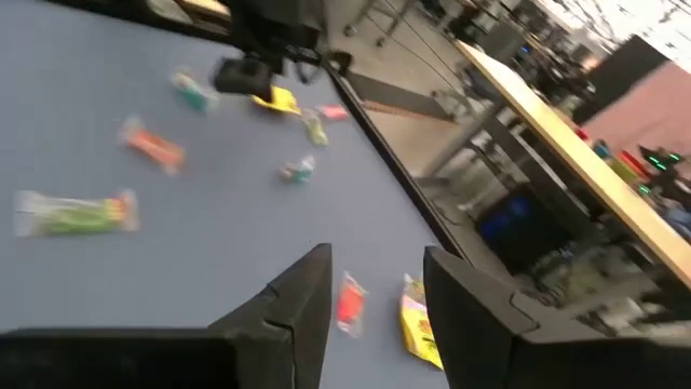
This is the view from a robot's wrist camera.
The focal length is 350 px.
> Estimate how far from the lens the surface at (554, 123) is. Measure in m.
Approximately 2.04 m.
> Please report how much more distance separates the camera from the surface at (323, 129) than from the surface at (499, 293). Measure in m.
The surface at (323, 129) sits 0.52 m further back.
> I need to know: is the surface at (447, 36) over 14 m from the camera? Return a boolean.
false
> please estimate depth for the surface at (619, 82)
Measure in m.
Its depth is about 3.02 m.
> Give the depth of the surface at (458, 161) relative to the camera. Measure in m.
Maybe 3.09 m.
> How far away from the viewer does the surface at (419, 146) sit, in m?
Maybe 2.92 m.
